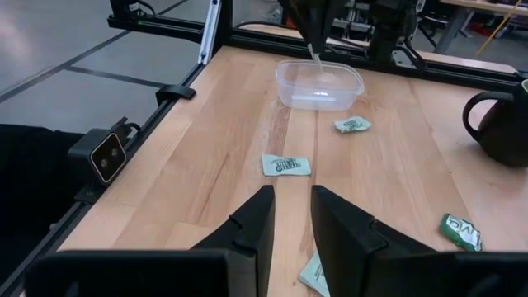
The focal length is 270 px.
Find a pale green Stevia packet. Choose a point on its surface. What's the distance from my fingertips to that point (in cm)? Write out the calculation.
Where the fingertips would meet: pixel (290, 194), depth ~ 10.9 cm
Pale green Stevia packet: pixel (277, 165), depth ~ 34.5 cm
Forward = object depth - fingertip depth = 34.5 - 10.9 = 23.6 cm
Right of the fingertips ~ 0.6 cm
Down from the fingertips ~ 0.3 cm
Distance = sqrt(forward**2 + right**2 + down**2) = sqrt(23.6**2 + 0.6**2 + 0.3**2) = 23.6 cm
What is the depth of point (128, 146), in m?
0.33
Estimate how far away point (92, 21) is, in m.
2.70
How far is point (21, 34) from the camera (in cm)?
232.2
